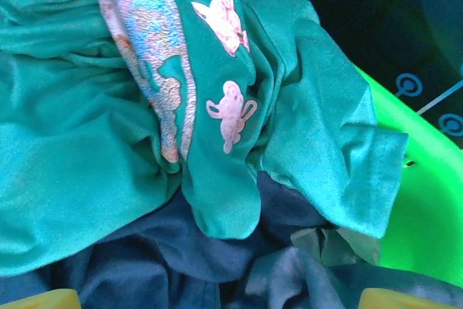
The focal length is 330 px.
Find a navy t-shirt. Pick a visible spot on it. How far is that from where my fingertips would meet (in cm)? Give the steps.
Where the fingertips would meet: pixel (219, 305), depth ≈ 9.3 cm
Navy t-shirt: pixel (154, 306), depth ≈ 16.8 cm
Forward = object depth − fingertip depth = 16.8 − 9.3 = 7.5 cm
Right of the fingertips ≈ -3.2 cm
Down from the fingertips ≈ 2.8 cm
Total distance = √(forward² + right² + down²) = √(7.5² + (-3.2)² + 2.8²) = 8.6 cm
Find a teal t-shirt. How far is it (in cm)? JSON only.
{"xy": [44, 171], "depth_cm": 13.8}
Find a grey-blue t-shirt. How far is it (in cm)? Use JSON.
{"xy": [297, 306], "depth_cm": 16.6}
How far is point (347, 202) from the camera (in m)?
0.166
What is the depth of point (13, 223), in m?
0.137
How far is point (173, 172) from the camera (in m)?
0.161
